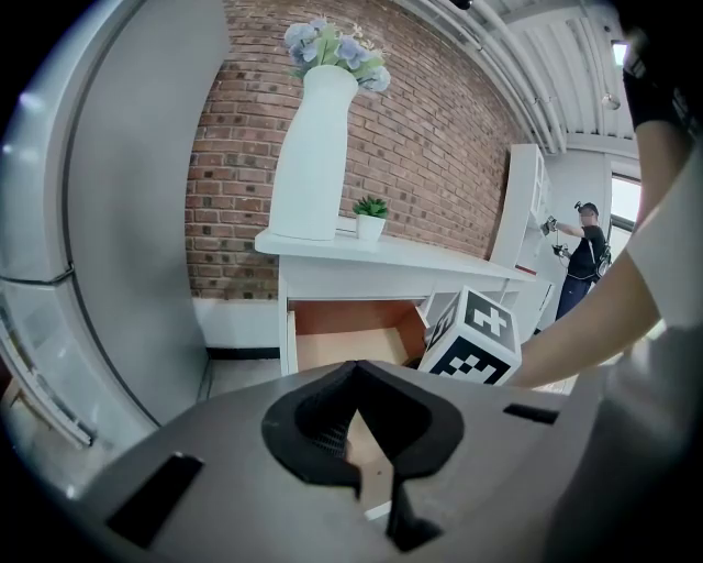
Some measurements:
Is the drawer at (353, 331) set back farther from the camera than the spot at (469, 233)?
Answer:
no
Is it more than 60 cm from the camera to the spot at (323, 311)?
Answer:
no
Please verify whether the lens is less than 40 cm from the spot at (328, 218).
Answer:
yes
